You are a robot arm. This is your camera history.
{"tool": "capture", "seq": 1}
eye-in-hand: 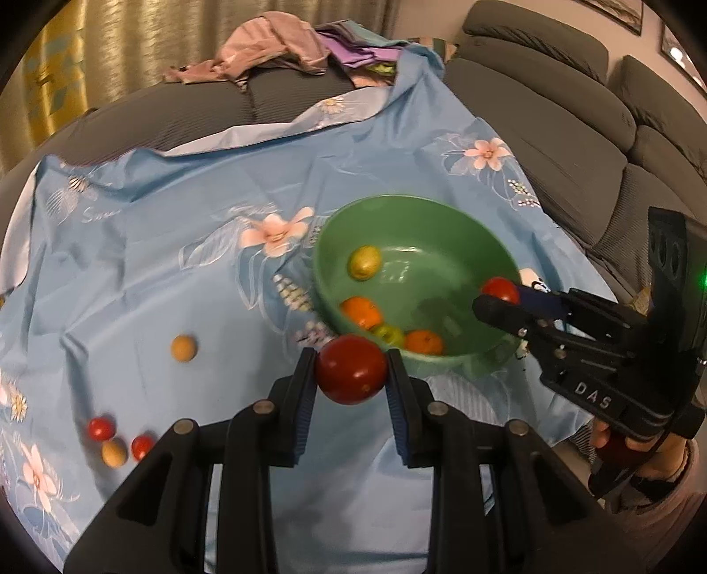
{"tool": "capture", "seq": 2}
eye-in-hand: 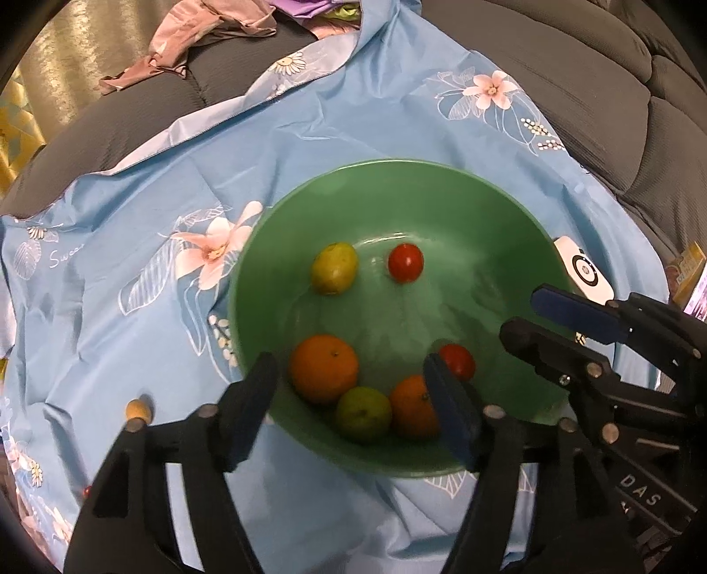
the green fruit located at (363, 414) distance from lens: 133 millimeters
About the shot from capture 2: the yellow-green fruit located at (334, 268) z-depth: 201 millimeters
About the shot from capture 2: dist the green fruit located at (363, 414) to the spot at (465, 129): 470 millimeters
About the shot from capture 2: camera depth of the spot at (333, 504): 135 millimeters
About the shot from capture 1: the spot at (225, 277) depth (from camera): 288 millimeters
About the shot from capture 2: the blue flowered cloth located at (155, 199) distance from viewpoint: 311 millimeters
